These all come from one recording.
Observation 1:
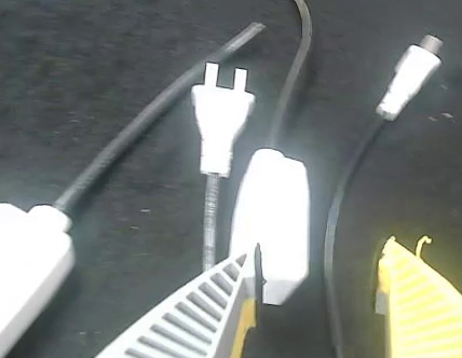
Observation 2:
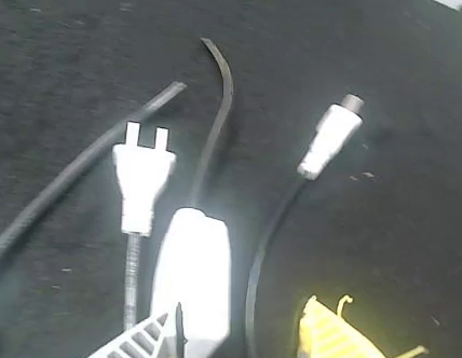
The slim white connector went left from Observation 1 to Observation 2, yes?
Yes
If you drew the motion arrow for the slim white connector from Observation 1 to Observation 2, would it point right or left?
Left
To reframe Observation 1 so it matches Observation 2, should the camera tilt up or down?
Up
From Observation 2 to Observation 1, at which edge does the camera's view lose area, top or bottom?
Top
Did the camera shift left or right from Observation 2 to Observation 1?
Left
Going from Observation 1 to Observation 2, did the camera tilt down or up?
Up
